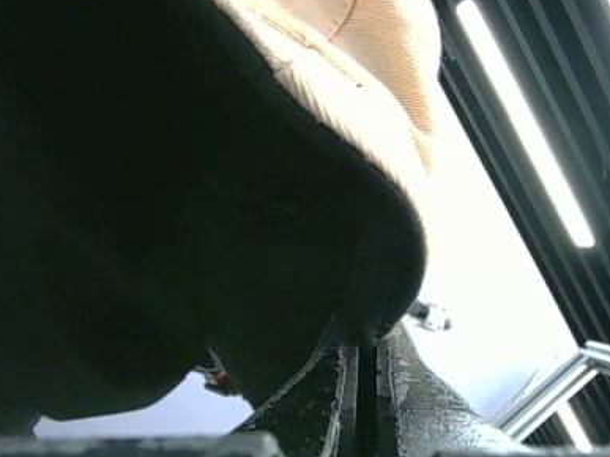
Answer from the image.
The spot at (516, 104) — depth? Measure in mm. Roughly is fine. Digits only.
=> 2513
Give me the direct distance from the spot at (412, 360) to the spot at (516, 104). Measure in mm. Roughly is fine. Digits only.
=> 2613
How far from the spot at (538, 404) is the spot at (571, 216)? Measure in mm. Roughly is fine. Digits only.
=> 1994
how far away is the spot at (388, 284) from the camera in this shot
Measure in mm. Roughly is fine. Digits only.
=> 120
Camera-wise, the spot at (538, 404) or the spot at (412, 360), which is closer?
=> spot at (412, 360)
